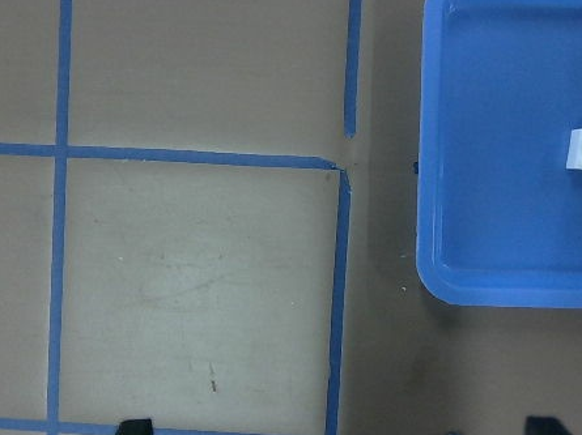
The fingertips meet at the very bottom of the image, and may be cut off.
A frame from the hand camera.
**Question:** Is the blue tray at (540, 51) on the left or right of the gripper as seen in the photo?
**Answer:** right

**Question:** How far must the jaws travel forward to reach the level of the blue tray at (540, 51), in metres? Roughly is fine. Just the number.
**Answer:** 0.36

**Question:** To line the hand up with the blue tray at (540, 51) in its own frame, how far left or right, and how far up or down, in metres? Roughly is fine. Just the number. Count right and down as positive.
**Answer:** 0.19, -0.15

